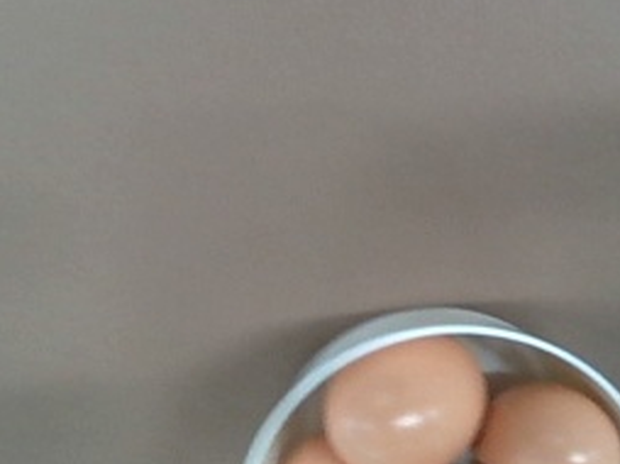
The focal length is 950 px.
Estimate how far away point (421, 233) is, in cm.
29.2
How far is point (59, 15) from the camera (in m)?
0.278
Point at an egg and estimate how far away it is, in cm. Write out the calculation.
Location: (408, 406)
Edge pixels: (329, 443), (484, 382)
Size in the image = √((484 - 329)² + (443 - 382)²) = 167 px
True size ≈ 4.6 cm
Distance = focal length · true size / size in the image = 950 · 4.6 / 167 = 26.2 cm
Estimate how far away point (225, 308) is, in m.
0.297
